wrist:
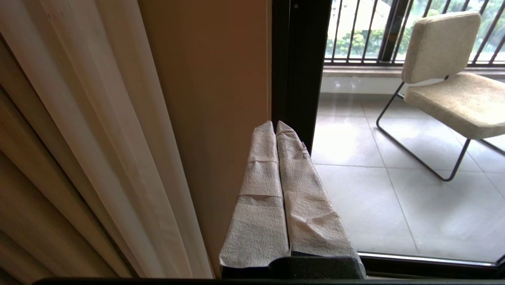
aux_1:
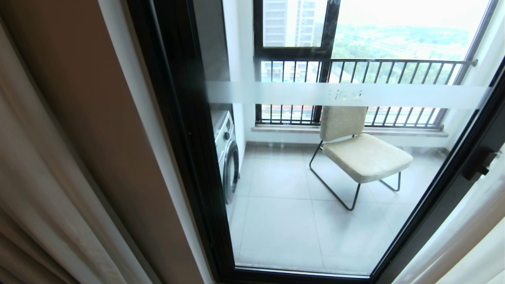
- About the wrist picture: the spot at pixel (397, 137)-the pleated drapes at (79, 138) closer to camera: The pleated drapes at (79, 138)
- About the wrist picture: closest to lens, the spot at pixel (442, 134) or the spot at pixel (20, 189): The spot at pixel (20, 189)
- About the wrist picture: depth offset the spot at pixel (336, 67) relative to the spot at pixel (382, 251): 0.8 meters
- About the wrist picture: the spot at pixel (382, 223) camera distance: 1.4 meters
